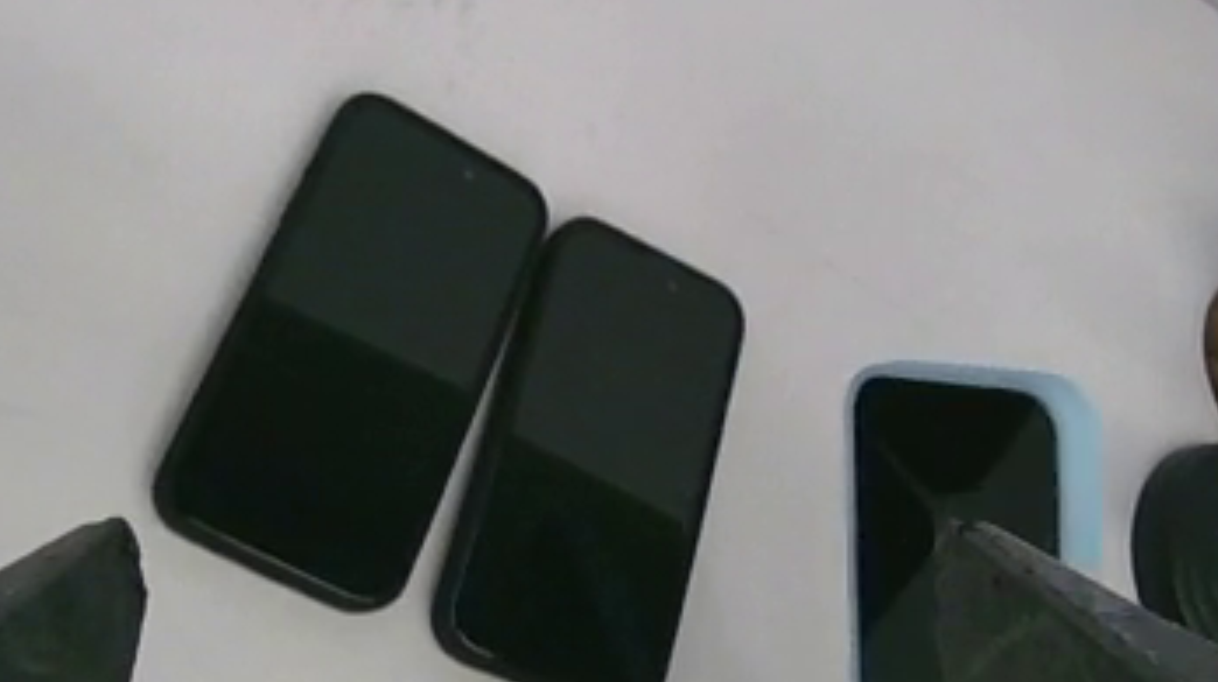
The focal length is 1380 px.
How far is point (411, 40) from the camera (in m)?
0.447
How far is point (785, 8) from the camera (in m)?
0.530
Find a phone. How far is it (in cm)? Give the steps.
Location: (327, 417)
Edges: (245, 297), (475, 408)
Span in pixels = √((475 − 245)² + (408 − 297)²) = 255 px
True span ≈ 7.4 cm
Depth = focal length × true span ÷ span in pixels = 1380 × 7.4 ÷ 255 = 40.0 cm
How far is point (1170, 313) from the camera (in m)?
0.587
